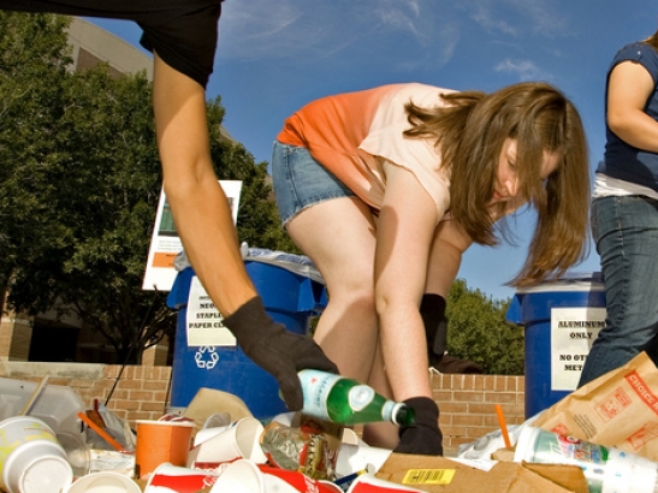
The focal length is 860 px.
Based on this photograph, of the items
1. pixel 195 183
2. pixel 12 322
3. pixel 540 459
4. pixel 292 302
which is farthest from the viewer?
pixel 12 322

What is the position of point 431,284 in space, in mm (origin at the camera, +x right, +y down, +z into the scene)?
(319, 118, 2651)

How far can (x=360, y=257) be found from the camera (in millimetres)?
2414

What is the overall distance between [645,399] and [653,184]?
0.91 meters

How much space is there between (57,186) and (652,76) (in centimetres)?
1546

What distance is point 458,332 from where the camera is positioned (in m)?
26.1

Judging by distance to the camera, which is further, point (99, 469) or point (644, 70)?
point (644, 70)

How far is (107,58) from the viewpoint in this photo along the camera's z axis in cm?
2672

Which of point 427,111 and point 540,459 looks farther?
point 427,111

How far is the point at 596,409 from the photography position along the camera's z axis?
1907 millimetres

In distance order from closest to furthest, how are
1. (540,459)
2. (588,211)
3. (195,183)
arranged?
(540,459)
(195,183)
(588,211)

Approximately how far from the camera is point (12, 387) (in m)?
2.88

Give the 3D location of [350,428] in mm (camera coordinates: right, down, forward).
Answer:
(66, 506, 2430)

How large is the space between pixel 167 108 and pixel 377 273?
643mm

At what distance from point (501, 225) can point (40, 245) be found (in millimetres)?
15133

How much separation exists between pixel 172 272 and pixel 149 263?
4.9 inches

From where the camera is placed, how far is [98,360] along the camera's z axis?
27.9 m

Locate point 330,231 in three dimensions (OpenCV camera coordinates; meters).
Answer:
(0.01, -0.04, 2.48)

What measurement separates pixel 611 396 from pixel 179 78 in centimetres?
124

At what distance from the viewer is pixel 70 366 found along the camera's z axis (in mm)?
8430

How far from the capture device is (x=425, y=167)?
2204 mm

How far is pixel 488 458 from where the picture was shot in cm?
172
